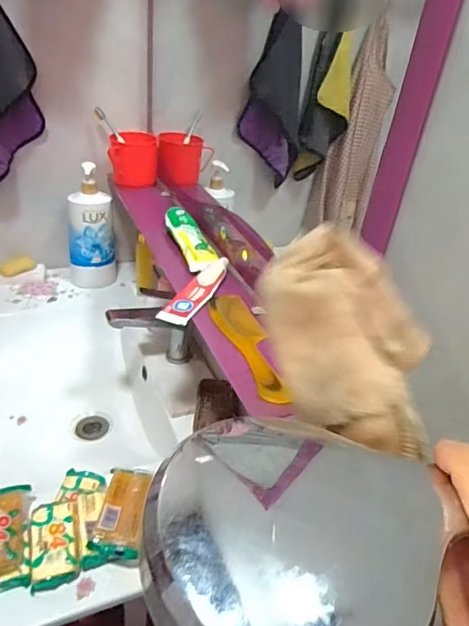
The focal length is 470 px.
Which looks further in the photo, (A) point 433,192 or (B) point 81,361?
(B) point 81,361

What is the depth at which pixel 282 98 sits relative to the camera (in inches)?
43.74

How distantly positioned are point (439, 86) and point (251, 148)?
0.856 m

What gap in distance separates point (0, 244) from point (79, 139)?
298 millimetres

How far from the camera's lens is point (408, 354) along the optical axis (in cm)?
31.9

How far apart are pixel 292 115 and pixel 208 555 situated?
115.1cm

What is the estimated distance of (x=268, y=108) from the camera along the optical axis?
1.112 meters

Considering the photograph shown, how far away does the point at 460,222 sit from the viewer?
1.122ft

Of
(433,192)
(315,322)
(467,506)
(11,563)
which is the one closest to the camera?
(467,506)

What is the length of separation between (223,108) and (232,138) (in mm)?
69

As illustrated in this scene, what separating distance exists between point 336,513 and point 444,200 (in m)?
0.239

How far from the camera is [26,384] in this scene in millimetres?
938

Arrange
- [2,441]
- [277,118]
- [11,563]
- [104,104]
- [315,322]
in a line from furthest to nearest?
1. [277,118]
2. [104,104]
3. [2,441]
4. [11,563]
5. [315,322]

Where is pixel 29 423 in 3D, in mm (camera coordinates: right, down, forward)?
(-394, 212, 907)

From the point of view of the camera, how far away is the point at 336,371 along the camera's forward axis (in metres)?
0.264

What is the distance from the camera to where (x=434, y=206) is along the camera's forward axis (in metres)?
0.360

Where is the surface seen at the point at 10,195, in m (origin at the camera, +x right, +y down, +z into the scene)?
(-0.487, -0.255, 1.025)

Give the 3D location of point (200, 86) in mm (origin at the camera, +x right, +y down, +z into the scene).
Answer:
(-75, -504, 1049)

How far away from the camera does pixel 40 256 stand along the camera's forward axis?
3.676 ft

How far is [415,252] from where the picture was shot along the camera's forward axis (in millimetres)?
380

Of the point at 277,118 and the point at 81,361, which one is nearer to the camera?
the point at 81,361

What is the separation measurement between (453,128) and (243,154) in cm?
87.1

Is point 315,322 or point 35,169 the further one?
point 35,169
